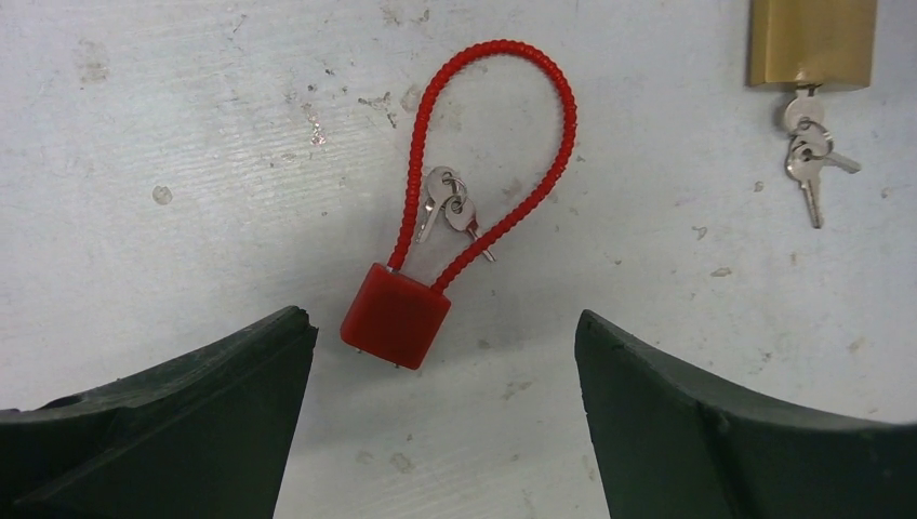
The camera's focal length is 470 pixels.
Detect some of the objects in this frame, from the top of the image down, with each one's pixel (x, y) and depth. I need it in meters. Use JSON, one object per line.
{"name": "brass padlock", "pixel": [795, 43], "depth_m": 0.200}
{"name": "small silver key", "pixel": [807, 104], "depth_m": 0.216}
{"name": "small silver key", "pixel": [818, 142], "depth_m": 0.224}
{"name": "small silver key", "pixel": [805, 170], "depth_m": 0.225}
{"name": "small silver key", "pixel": [440, 185], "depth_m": 0.191}
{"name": "small silver key", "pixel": [461, 211], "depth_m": 0.193}
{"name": "red cable lock", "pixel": [393, 317], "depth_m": 0.177}

